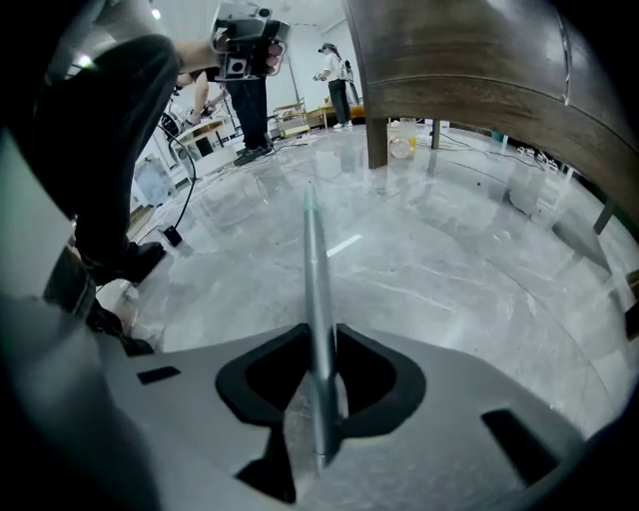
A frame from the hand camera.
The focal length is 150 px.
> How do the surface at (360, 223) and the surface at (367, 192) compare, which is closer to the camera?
The surface at (360, 223).
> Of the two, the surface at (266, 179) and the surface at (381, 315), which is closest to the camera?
The surface at (381, 315).
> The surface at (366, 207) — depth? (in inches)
9.5 inches.
